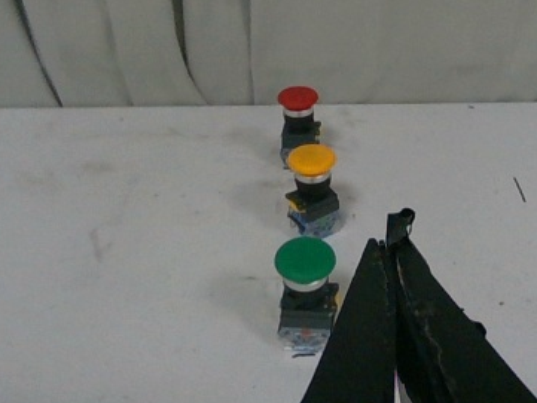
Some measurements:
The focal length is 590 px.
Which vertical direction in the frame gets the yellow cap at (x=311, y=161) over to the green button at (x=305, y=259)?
down
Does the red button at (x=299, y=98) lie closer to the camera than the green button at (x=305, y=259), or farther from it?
farther
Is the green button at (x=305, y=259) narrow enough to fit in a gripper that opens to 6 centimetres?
yes
